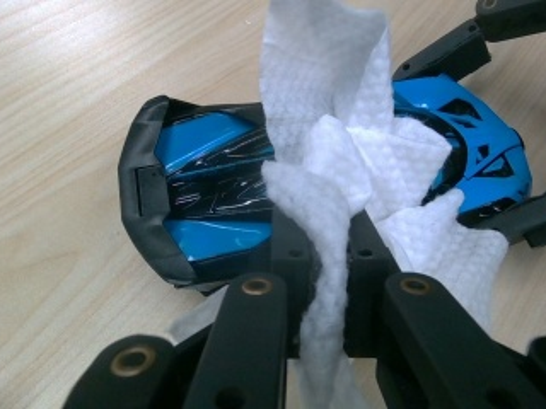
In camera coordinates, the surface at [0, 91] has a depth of 170 mm.
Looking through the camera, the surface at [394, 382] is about 65 mm away.
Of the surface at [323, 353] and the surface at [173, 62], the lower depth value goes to the surface at [323, 353].
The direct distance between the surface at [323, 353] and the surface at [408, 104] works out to 108 mm.
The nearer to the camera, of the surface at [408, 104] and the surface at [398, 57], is the surface at [408, 104].
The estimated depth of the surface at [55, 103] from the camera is 168 mm.
